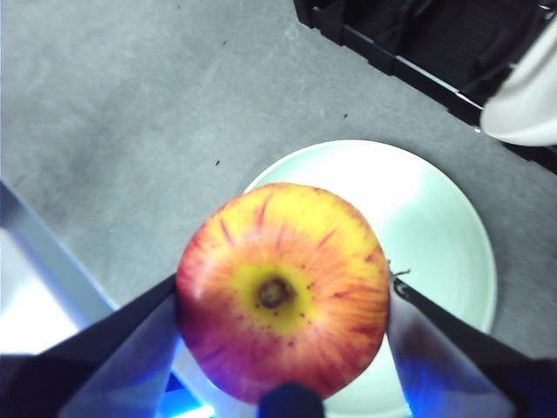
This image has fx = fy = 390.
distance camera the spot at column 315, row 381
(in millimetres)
111 millimetres.
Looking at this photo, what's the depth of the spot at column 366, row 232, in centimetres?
11.7 centimetres.
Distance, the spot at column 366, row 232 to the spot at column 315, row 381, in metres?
0.045 metres.
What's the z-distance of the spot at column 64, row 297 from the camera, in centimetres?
36.4 centimetres.
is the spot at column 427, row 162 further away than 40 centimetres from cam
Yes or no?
No.
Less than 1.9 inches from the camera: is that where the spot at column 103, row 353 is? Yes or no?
No.
